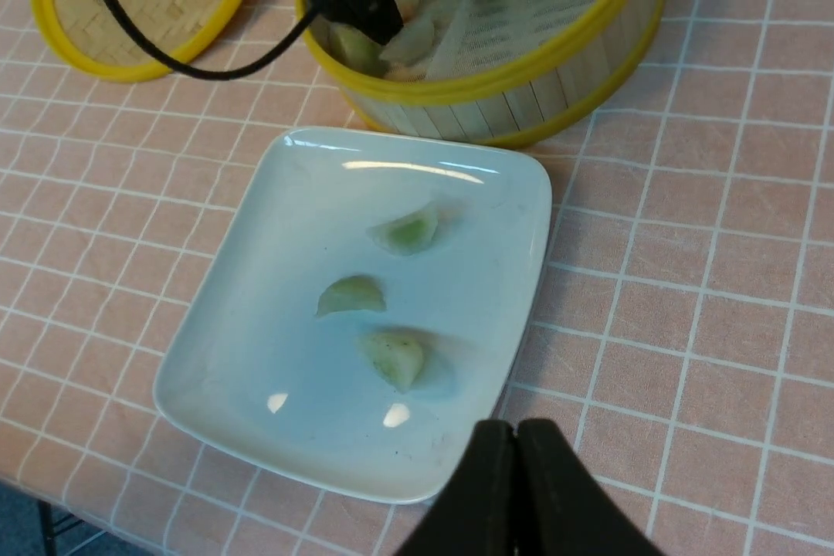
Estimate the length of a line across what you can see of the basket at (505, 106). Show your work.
Actual size ≈ 19.7 cm
Opposite edges: (340, 88), (634, 69)
Apparent size = √((634 - 340)² + (88 - 69)²) = 295 px
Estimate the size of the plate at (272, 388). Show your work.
Actual size ≈ 23.7 cm
Opposite edges: (291, 477), (426, 140)
Apparent size = √((426 - 291)² + (477 - 140)²) = 363 px
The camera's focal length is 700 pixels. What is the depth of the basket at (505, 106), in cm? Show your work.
Distance from the camera = focal length · actual size / apparent size = 700 · 19.7 / 295 = 46.7 cm
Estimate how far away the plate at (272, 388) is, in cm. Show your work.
Distance from the camera = focal length · actual size / apparent size = 700 · 23.7 / 363 = 45.7 cm
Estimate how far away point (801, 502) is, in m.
0.339
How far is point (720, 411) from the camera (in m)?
0.368
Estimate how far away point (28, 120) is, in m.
0.677
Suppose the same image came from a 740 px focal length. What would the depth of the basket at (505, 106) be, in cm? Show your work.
Distance from the camera = focal length · actual size / apparent size = 740 · 19.7 / 295 = 49.4 cm
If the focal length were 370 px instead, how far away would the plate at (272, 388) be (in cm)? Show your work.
Distance from the camera = focal length · actual size / apparent size = 370 · 23.7 / 363 = 24.2 cm
